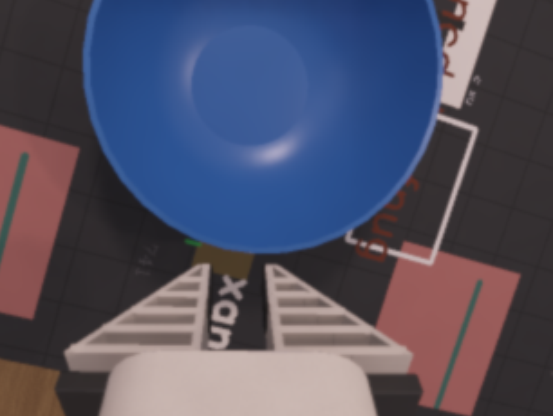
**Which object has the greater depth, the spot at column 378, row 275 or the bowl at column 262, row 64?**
the spot at column 378, row 275

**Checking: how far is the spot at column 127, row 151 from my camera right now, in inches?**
approx. 8.7 in

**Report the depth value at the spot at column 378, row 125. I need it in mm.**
approx. 265 mm

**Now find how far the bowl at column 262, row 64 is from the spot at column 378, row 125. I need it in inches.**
approx. 3.1 in

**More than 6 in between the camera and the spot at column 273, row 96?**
yes

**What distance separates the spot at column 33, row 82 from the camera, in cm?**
approx. 24.6 cm

